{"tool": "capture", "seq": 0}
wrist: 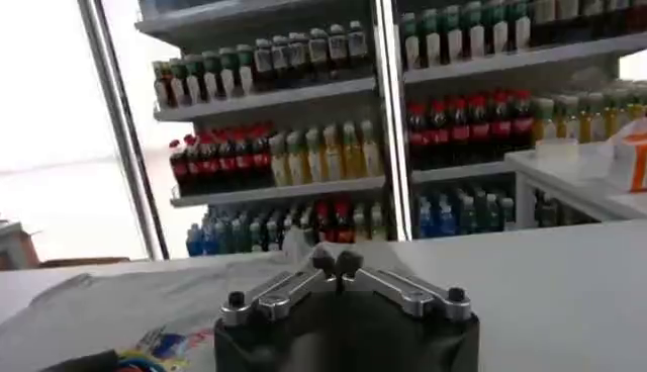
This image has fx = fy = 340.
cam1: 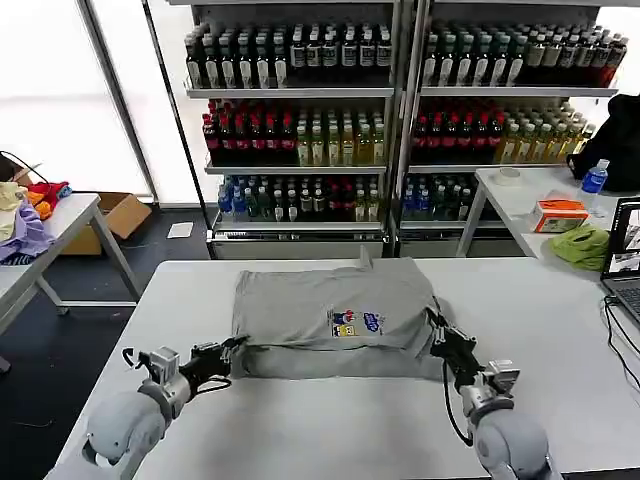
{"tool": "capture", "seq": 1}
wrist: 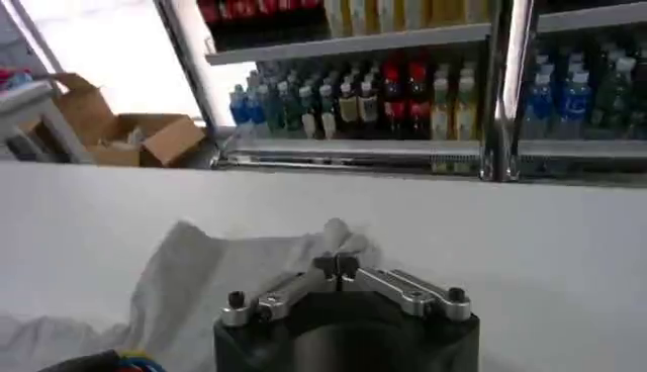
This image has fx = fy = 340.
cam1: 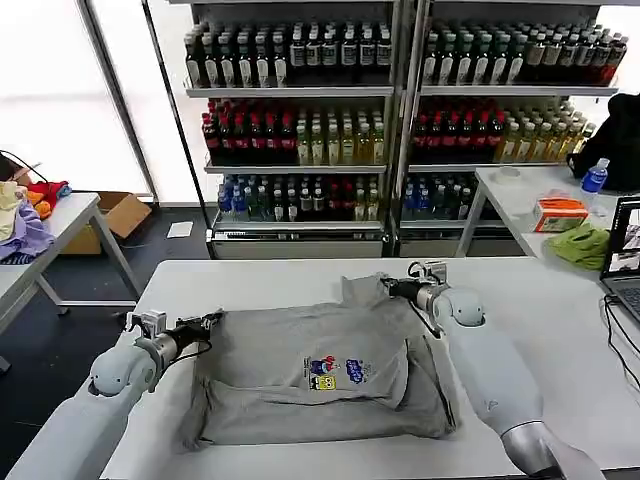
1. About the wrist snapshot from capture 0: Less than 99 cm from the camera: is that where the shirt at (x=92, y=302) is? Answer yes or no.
yes
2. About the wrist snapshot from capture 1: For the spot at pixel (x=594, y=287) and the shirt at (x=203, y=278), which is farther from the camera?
the shirt at (x=203, y=278)
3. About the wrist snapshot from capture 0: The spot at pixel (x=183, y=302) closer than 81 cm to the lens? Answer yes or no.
yes
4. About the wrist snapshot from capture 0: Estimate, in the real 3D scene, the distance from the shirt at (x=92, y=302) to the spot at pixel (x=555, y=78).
171.8 cm
